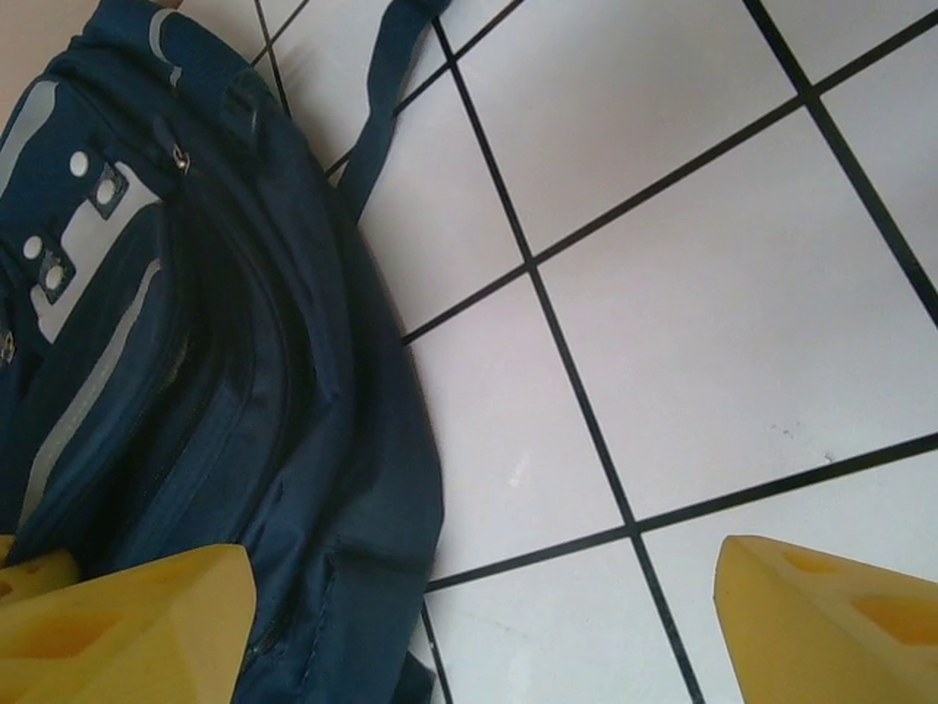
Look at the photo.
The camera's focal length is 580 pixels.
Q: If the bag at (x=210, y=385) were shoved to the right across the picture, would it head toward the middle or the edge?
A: the middle
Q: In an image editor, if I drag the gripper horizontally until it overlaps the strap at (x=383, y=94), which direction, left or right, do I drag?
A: left
